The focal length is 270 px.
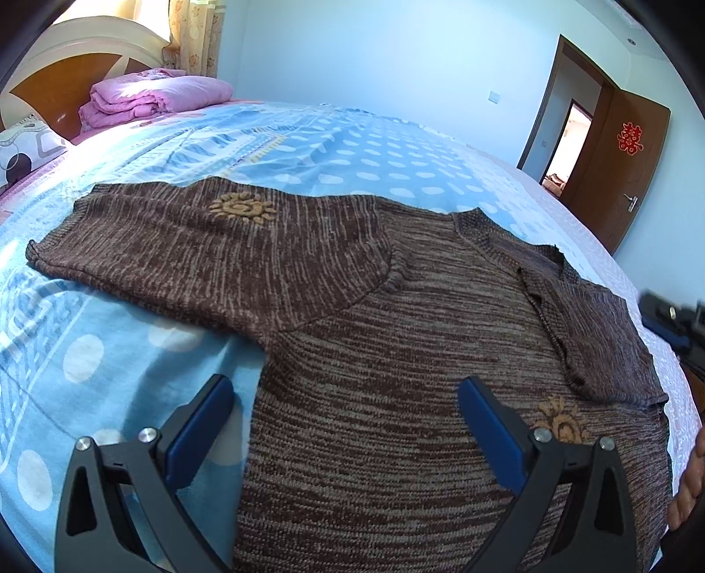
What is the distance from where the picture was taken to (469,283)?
0.18m

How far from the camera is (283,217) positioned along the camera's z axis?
0.20 m

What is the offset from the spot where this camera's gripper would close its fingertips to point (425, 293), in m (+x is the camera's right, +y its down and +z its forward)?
(0.053, -0.039, 0.038)

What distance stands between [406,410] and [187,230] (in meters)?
0.18

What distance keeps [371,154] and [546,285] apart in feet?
1.12

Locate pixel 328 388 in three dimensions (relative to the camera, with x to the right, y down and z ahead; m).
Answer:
(-0.007, 0.037, 0.111)

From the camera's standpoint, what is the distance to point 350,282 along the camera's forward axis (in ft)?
0.53

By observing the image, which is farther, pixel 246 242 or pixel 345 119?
pixel 345 119

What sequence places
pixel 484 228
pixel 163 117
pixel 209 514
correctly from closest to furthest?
pixel 209 514
pixel 484 228
pixel 163 117

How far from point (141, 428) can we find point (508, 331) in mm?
209

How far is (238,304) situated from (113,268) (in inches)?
3.54

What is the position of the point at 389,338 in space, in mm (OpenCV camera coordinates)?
(24, 19, 138)

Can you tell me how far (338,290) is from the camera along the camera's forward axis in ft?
0.51

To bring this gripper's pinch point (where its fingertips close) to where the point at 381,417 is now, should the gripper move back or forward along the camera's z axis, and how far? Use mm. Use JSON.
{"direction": "back", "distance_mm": 25}

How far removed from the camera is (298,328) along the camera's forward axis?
0.425 feet

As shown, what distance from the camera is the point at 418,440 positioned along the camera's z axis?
0.330ft

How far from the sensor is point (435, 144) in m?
0.67

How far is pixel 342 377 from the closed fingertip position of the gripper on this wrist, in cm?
1.5

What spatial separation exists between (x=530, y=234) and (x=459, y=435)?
33.8 centimetres

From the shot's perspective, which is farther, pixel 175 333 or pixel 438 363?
pixel 438 363

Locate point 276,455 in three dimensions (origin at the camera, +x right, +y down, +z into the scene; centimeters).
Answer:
(-2.5, 5.7, 8.6)

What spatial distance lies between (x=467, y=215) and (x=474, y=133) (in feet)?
6.86

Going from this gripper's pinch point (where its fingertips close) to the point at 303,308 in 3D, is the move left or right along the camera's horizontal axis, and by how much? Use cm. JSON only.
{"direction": "left", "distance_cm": 2.1}

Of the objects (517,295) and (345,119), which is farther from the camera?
(345,119)

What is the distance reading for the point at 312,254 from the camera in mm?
177

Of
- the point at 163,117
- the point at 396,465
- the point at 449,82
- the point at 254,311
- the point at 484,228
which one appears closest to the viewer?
the point at 396,465

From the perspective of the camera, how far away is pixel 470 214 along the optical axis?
25.7 cm
